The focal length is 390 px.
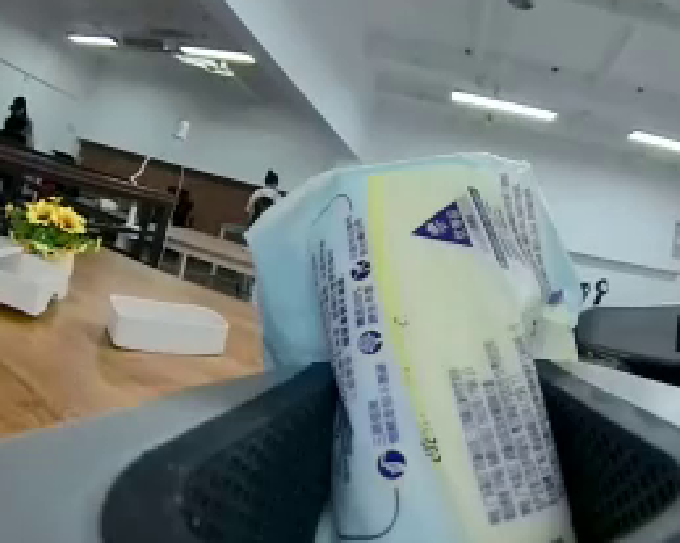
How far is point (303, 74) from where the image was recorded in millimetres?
3191

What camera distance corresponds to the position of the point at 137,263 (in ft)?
4.690

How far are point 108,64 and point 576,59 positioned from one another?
745.3 centimetres

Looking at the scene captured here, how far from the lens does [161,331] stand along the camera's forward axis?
74.6cm

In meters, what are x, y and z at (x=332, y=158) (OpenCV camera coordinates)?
(-0.149, -1.633, 5.696)

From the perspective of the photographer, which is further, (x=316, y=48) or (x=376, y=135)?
(x=376, y=135)

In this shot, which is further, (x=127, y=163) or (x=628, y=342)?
(x=127, y=163)

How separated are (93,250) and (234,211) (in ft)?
15.915

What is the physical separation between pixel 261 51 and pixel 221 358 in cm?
248.0

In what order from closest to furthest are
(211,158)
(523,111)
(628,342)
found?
1. (628,342)
2. (523,111)
3. (211,158)

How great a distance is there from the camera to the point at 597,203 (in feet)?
15.717

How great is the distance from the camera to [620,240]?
4.759 meters

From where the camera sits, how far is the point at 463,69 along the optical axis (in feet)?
13.607

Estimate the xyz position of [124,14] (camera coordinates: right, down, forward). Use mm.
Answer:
(-3449, -3604, 5014)

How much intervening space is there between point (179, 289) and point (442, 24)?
384.2 centimetres

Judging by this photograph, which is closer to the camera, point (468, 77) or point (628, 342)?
point (628, 342)

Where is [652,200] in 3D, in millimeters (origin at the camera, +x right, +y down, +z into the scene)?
(4480, -836, 4568)

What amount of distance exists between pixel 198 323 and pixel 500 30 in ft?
13.318

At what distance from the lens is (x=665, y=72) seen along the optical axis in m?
2.932

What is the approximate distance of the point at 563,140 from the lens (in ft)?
15.760

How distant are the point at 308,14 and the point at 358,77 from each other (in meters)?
1.732

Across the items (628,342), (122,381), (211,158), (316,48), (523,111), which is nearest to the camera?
(628,342)

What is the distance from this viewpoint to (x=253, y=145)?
230.97 inches
